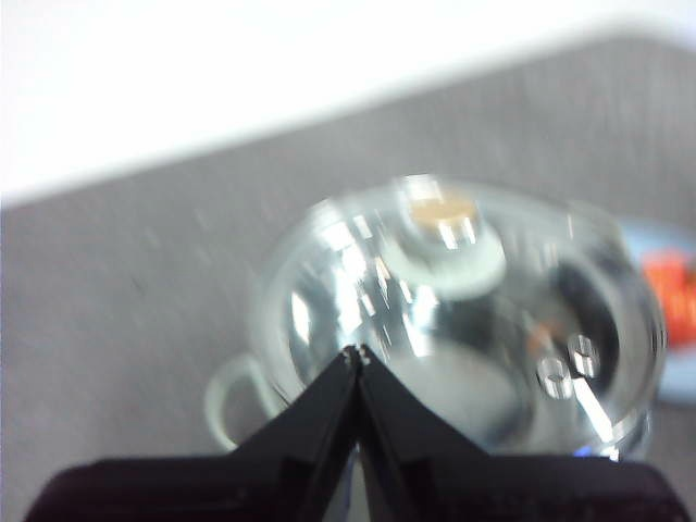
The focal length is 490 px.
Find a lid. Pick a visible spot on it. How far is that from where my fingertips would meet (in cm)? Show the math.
Where the fingertips would meet: at (355, 361), depth ~ 13.3 cm
Lid: at (464, 263), depth ~ 26.6 cm
Forward = object depth - fingertip depth = 26.6 - 13.3 = 13.3 cm
Right of the fingertips ~ 5.9 cm
Down from the fingertips ~ -2.6 cm
Total distance = sqrt(forward**2 + right**2 + down**2) = sqrt(13.3**2 + 5.9**2 + (-2.6)**2) = 14.8 cm
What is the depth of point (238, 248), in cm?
58.8
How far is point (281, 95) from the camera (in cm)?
77.0
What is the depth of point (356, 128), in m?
0.792
